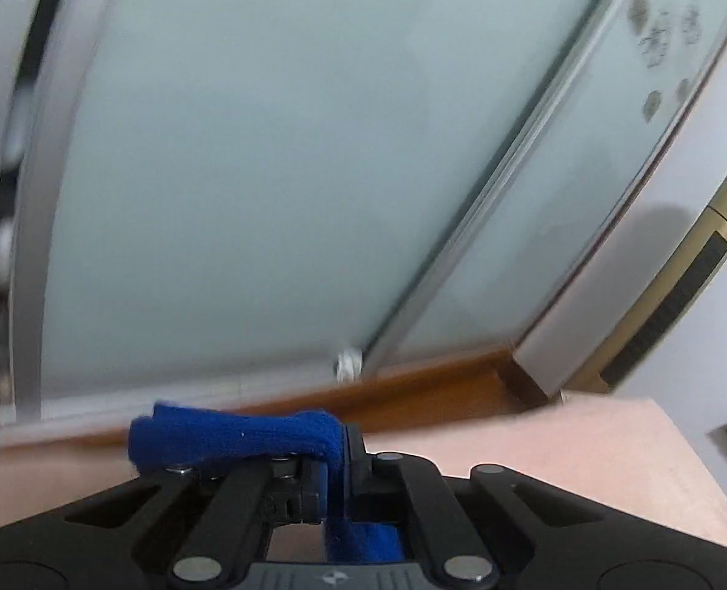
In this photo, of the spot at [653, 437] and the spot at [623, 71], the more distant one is the spot at [623, 71].
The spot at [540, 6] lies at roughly 0.551 m from the camera.
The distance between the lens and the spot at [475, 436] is 0.306 m.
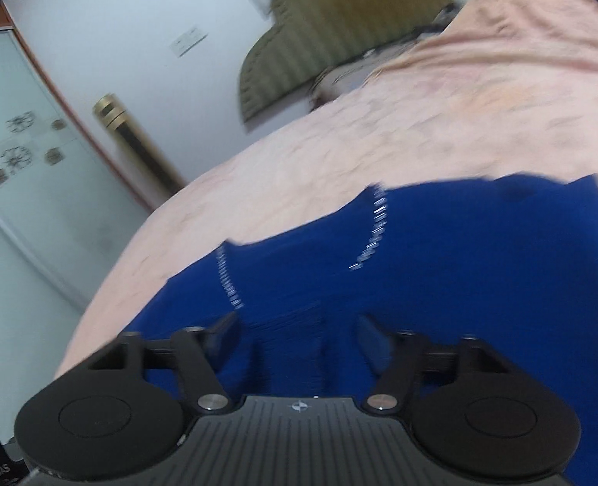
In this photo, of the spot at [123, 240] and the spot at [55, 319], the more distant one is the spot at [123, 240].
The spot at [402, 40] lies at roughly 1.029 m from the camera.
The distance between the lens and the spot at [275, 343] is 0.178 m.
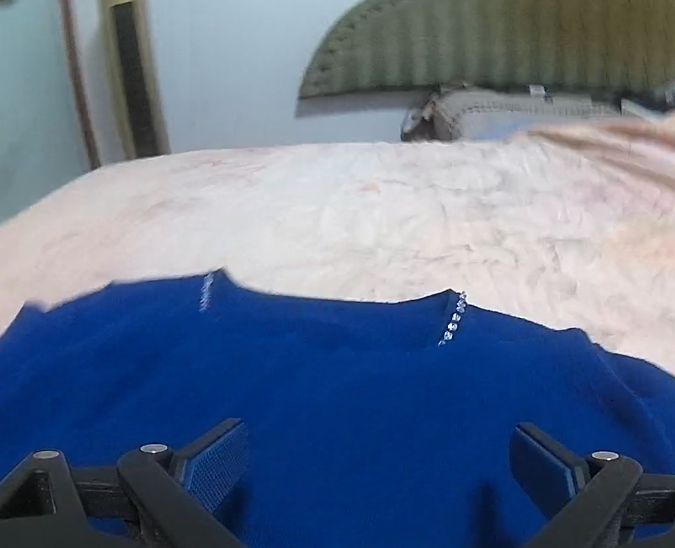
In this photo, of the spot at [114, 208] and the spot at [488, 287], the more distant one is the spot at [114, 208].
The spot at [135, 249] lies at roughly 0.447 m from the camera.
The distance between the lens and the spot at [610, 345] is 0.246 m.
